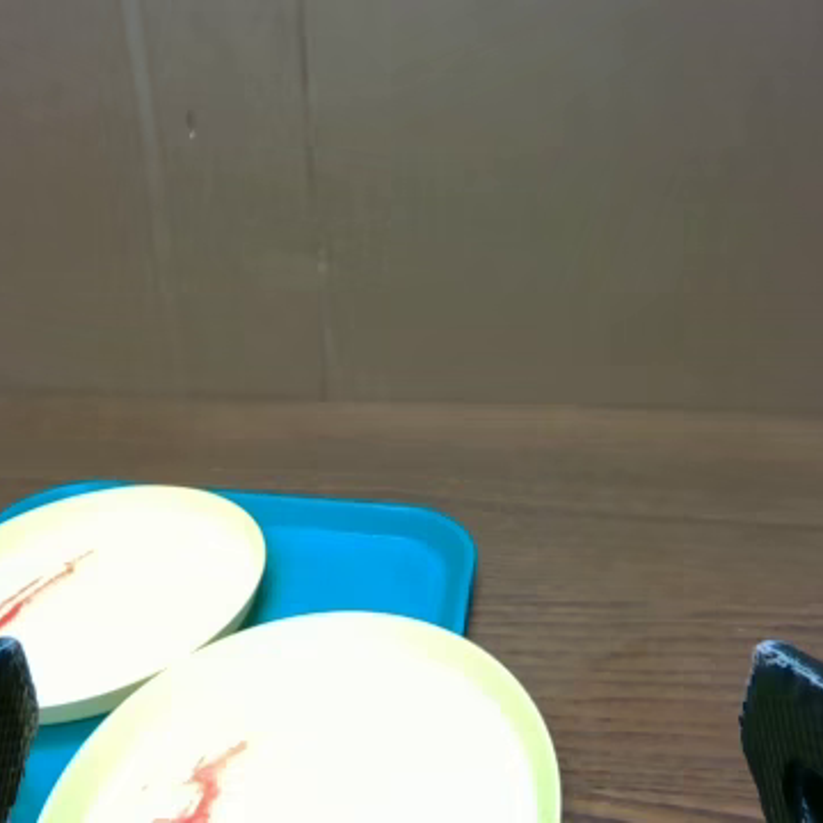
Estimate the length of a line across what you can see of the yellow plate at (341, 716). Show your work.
Actual span ≈ 17.3 cm
Opposite edges: (108, 717), (540, 717)
Apparent span = 540 - 108 = 432 px
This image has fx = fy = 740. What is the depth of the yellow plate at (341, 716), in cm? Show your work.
Depth = focal length · actual span / apparent span = 740 · 17.3 / 432 = 29.6 cm
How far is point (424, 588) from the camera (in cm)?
39.8
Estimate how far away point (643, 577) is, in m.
0.402
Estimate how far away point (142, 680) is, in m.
0.329
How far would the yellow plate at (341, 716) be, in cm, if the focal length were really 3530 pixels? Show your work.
Depth = focal length · actual span / apparent span = 3530 · 17.3 / 432 = 141.4 cm
